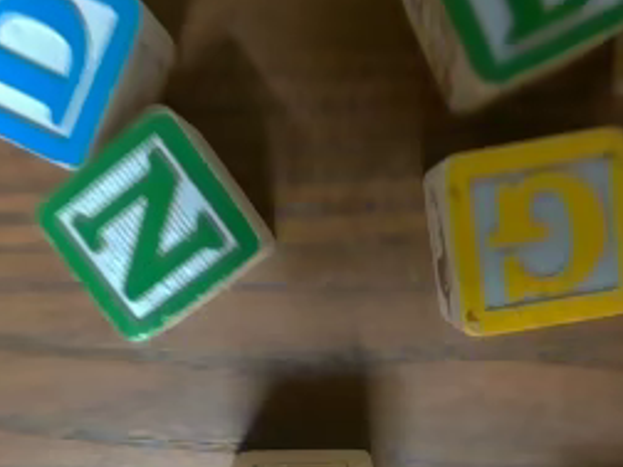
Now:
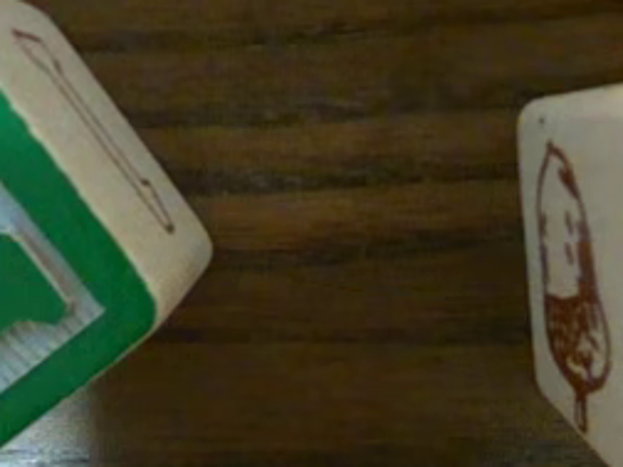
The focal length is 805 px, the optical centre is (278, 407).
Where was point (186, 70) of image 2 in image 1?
[264, 157]
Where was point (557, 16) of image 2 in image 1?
[440, 131]
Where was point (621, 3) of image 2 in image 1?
[471, 126]
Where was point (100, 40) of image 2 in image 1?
[223, 143]
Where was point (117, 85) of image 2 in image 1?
[230, 164]
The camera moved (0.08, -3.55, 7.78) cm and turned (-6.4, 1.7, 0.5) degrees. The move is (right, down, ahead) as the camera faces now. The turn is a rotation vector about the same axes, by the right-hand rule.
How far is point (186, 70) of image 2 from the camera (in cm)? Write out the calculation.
Same point in image 1: (264, 157)
Lens distortion: small
Without the rotation = (264, 157) rotated by (6.4, -1.7, -0.5) degrees = (236, 54)
Disparity in x = 236 - 186 = 50 px
Pixels from centre = 236 - 278 = -42 px
Depth = (focal length * move right - pixels from centre * move ahead) / disparity = (805 * 0.08 - (-42) * 7.78) / 50 = (64.4 - (-326.76)) / 50 = 391.16 / 50 = 7.8 cm
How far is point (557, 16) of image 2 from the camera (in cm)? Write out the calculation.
Same point in image 1: (440, 131)
Lens distortion: small
Without the rotation = (440, 131) rotated by (6.4, -1.7, -0.5) degrees = (419, 27)
Disparity in x = 419 - 557 = -138 px
Pixels from centre = 419 - 278 = 141 px
Depth = (focal length * move right - pixels from centre * move ahead) / disparity = (805 * 0.08 - 141 * 7.78) / (-138) = (64.4 - 1096.98) / (-138) = -1032.58 / (-138) = 7.5 cm
